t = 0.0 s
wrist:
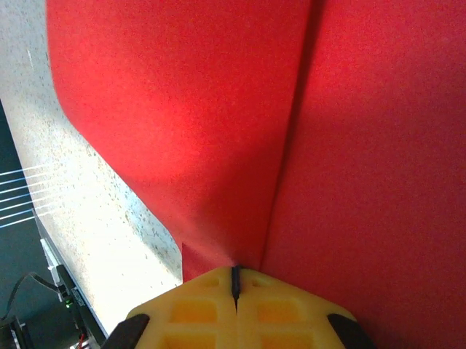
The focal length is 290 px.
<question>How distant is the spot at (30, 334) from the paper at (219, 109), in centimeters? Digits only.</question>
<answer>44.4</answer>
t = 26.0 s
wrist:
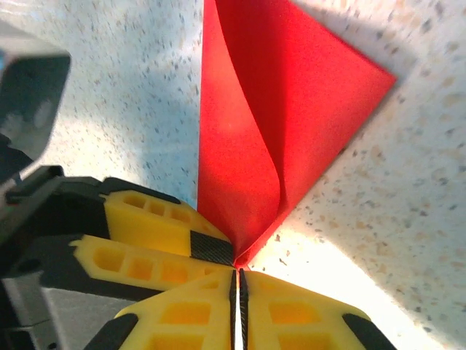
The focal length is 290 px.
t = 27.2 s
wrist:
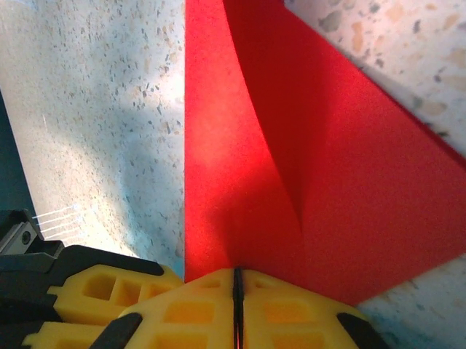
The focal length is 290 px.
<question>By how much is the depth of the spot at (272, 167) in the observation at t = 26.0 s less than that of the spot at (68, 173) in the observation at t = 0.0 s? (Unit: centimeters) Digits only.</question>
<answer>13.7</answer>
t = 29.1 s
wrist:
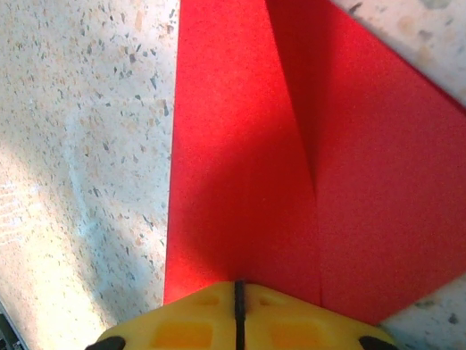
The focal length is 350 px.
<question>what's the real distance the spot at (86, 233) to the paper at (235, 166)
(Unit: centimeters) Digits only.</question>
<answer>11.8</answer>
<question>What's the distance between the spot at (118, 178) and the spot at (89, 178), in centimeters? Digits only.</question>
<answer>2.7</answer>
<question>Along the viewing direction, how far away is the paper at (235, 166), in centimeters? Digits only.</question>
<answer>8.0</answer>
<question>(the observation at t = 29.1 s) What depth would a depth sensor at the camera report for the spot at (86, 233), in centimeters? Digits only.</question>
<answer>17.0</answer>
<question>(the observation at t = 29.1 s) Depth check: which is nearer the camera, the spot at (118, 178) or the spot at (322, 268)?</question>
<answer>spot at (322, 268)</answer>
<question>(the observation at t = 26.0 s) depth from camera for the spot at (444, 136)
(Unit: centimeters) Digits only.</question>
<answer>7.3</answer>
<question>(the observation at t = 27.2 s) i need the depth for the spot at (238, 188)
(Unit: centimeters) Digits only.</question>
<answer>8.2</answer>
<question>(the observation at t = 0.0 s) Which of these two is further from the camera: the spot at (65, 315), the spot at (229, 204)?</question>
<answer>spot at (65, 315)</answer>
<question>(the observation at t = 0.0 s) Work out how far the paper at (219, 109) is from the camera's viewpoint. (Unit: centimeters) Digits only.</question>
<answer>7.4</answer>
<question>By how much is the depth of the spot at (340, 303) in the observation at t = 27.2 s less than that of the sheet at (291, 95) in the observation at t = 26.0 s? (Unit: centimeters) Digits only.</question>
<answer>3.2</answer>
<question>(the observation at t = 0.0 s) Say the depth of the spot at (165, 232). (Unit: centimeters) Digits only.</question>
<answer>13.0</answer>
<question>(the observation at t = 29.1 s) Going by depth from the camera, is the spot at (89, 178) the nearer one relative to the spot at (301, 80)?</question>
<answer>No</answer>
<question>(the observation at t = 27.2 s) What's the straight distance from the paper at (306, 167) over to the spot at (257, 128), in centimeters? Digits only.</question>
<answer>1.7</answer>
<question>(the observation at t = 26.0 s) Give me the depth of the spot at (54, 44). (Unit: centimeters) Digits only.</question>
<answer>28.1</answer>
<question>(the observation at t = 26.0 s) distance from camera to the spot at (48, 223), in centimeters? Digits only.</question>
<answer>11.4</answer>
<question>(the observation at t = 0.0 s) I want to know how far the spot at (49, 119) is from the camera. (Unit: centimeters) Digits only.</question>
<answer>24.7</answer>
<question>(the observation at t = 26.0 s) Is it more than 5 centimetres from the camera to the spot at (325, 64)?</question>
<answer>Yes</answer>
